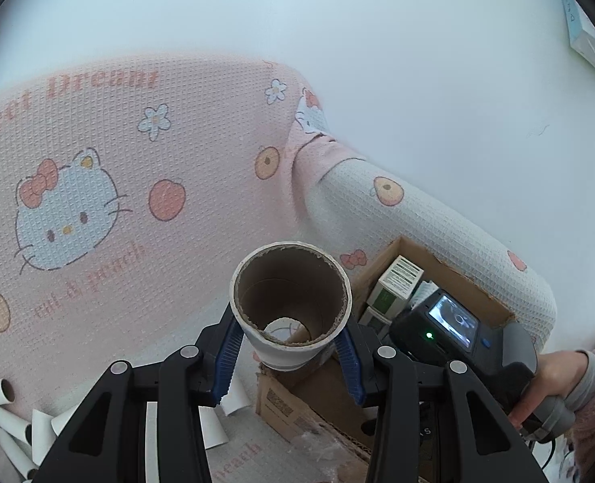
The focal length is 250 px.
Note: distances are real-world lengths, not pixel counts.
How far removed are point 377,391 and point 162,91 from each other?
40.2cm

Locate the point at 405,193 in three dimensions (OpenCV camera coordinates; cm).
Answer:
(17.5, -7.8, 37.0)

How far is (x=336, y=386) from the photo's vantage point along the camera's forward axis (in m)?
0.31

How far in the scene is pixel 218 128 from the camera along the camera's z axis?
0.37 metres

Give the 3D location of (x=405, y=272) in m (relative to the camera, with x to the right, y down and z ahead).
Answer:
(0.154, 0.043, 0.325)

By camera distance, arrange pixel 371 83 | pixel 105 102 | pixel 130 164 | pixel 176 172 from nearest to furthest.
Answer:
pixel 105 102 → pixel 130 164 → pixel 176 172 → pixel 371 83

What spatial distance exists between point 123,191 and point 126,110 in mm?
116

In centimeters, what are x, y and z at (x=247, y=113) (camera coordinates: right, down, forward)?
(-9.0, -23.4, 40.0)

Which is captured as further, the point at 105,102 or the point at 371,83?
the point at 371,83

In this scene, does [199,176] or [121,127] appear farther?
[199,176]

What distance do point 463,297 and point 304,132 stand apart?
0.40 metres

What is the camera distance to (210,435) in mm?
221

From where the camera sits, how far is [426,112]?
1.218 ft

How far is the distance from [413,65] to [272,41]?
0.34 m

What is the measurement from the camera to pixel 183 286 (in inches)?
14.41

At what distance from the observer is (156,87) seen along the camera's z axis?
26.0cm

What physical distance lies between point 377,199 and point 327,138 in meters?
0.17

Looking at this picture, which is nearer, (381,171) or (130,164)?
(130,164)

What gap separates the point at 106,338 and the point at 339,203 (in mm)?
446

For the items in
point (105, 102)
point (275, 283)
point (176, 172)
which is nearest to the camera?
point (275, 283)

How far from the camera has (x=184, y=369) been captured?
67 mm

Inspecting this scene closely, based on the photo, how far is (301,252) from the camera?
10.8cm

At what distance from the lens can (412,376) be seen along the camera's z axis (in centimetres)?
6.4
